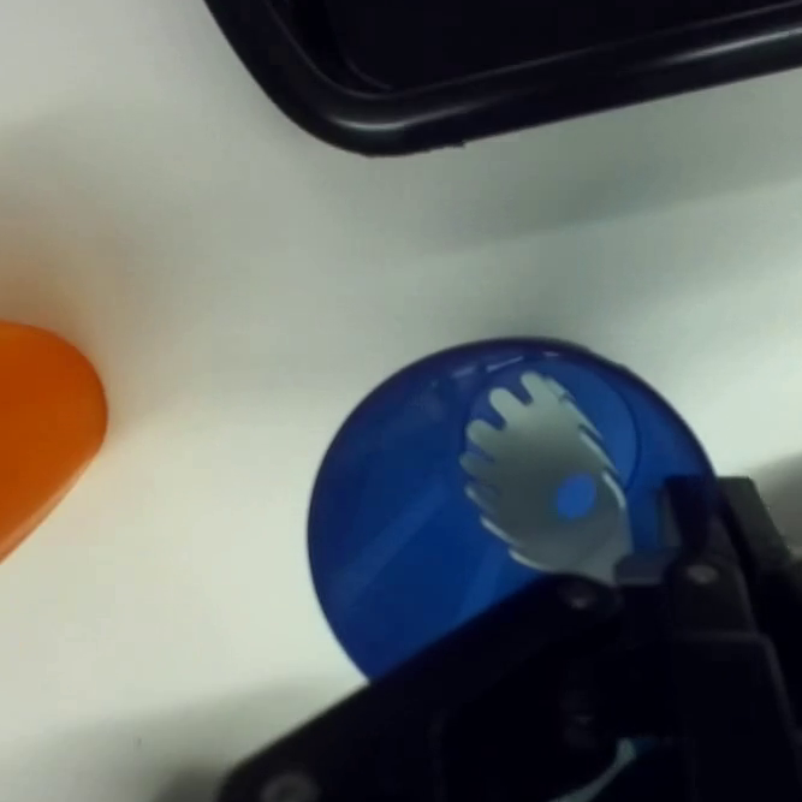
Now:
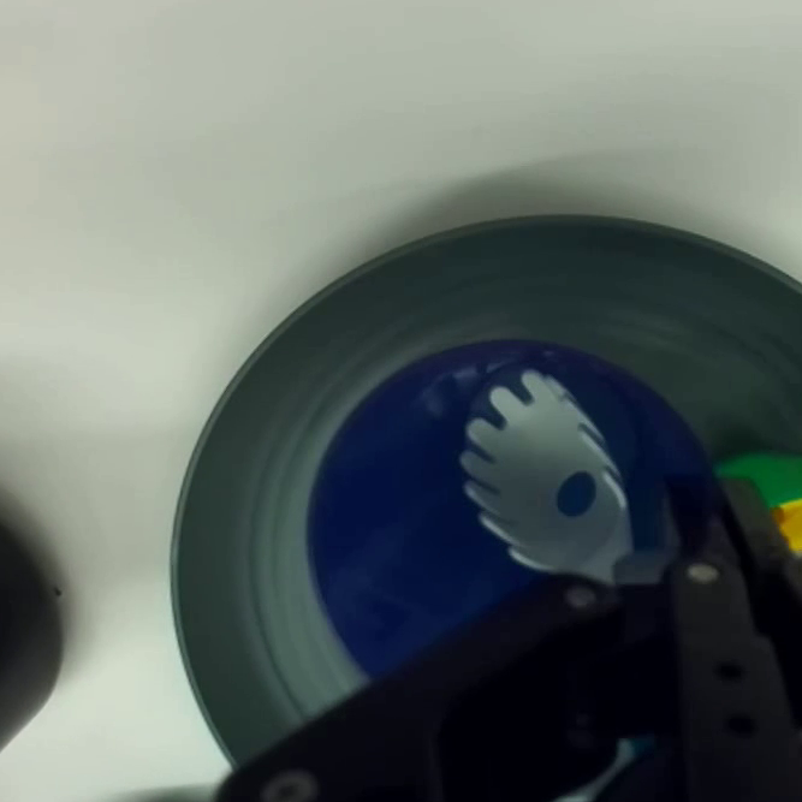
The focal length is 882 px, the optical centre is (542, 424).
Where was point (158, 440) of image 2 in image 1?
hidden
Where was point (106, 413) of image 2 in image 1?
hidden
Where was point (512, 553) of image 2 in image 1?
moved
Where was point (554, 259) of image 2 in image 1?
out of view
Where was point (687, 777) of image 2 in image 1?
on the gripper
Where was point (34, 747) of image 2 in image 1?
out of view
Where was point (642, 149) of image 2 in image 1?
out of view
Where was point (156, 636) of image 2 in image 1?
out of view
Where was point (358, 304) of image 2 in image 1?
hidden
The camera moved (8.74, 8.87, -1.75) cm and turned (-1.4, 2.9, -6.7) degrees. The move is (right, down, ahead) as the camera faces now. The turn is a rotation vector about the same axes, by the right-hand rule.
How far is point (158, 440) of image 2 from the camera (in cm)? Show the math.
Same point in image 1: hidden, so can't triangulate
Depth: about 30.8 cm
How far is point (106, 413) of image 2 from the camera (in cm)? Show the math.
Same point in image 1: hidden, so can't triangulate
Depth: about 30.6 cm
